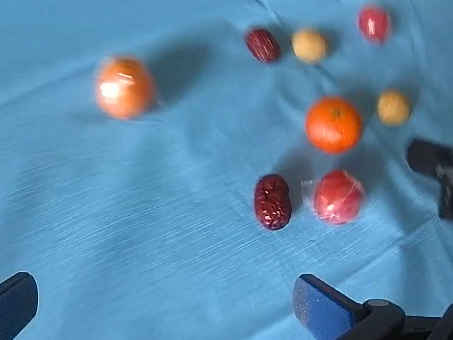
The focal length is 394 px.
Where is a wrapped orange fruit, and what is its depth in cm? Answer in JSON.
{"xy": [124, 87], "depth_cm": 23.5}
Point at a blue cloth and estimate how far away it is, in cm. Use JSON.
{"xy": [20, 173], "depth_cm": 24.3}
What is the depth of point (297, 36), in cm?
27.4
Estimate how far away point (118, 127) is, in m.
0.256
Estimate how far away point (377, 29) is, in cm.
27.4
